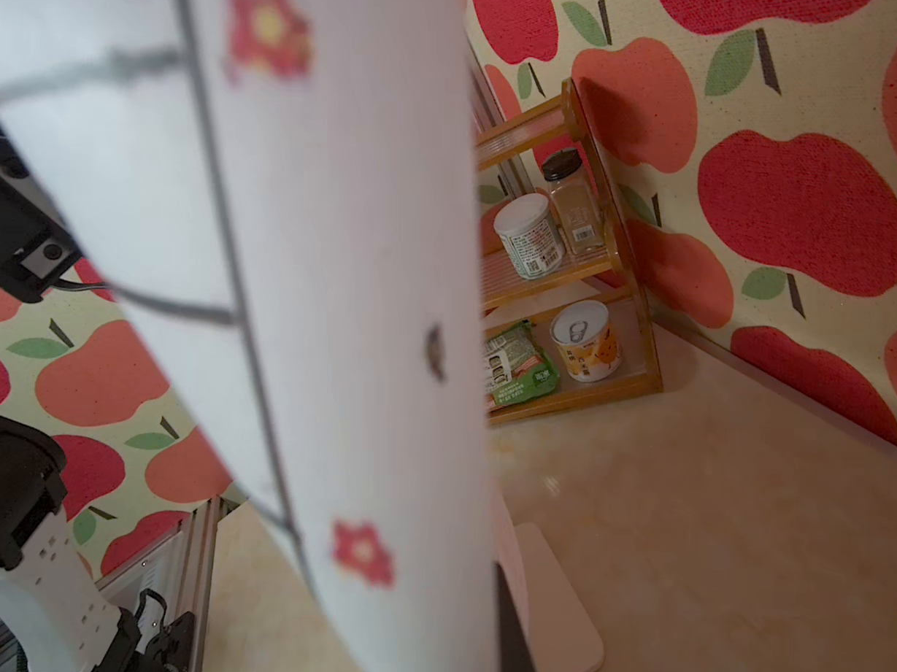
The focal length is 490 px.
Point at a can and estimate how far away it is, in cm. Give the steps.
Location: (581, 330)
Opposite edges: (559, 349), (614, 333)
Apparent size = √((614 - 559)² + (349 - 333)²) = 57 px
True size ≈ 6.7 cm
Distance from the camera = focal length · true size / apparent size = 490 · 6.7 / 57 = 57.6 cm
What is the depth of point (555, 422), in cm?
61.9
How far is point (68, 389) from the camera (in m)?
0.736
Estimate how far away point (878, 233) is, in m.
0.359
